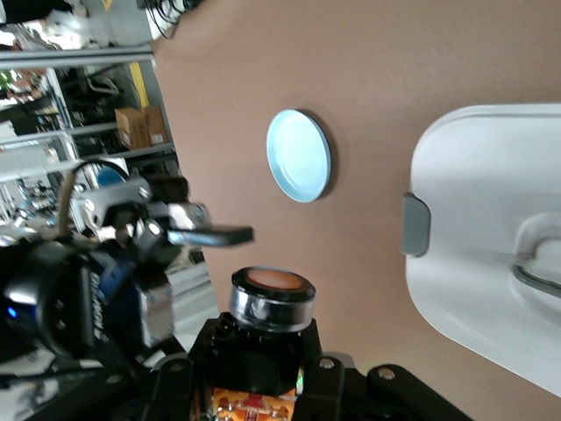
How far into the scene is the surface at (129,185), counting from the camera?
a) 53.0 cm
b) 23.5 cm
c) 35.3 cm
b

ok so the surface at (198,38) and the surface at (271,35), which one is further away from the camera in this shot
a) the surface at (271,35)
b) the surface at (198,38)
b

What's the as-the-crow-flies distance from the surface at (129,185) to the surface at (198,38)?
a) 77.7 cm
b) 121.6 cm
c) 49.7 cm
a

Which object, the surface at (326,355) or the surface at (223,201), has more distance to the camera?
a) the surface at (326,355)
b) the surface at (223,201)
b

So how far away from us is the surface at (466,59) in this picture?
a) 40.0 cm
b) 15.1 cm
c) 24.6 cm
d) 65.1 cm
a

